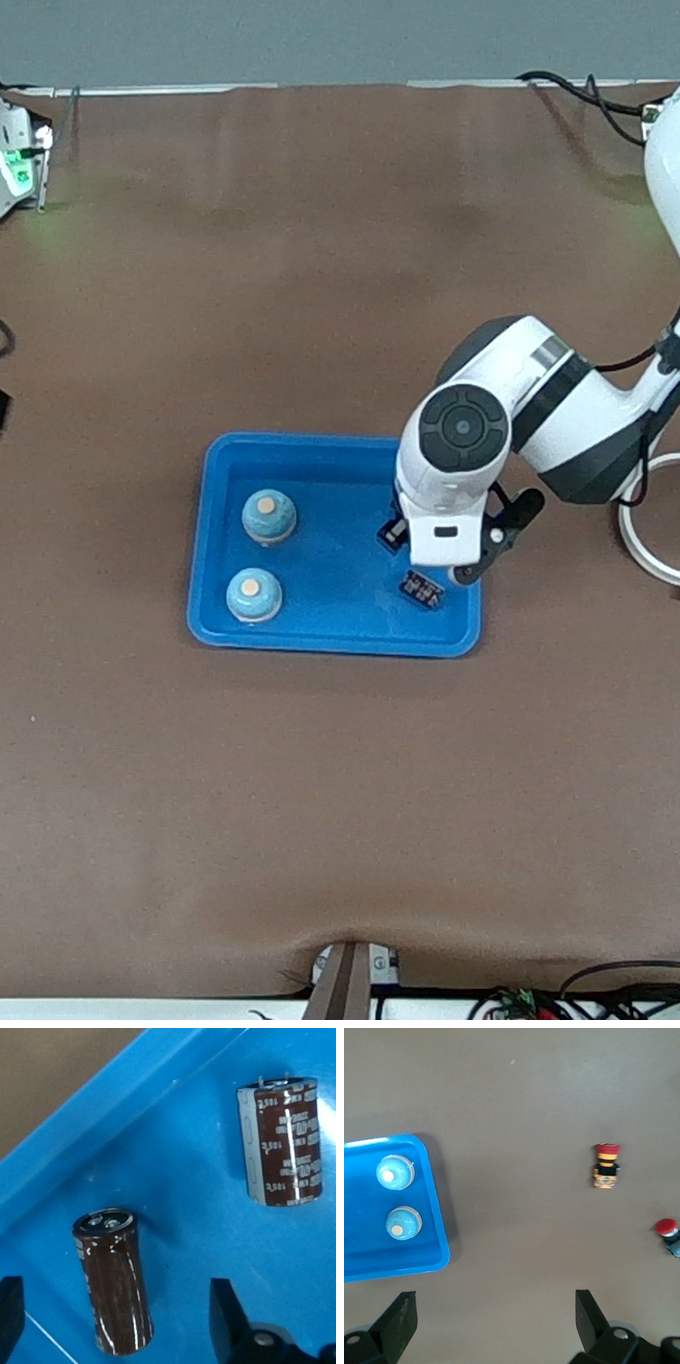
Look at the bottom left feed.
Which is in closer range of the fingertips, the dark brown capacitor at x=114, y=1282 or the tray at x=118, y=1123? Answer: The dark brown capacitor
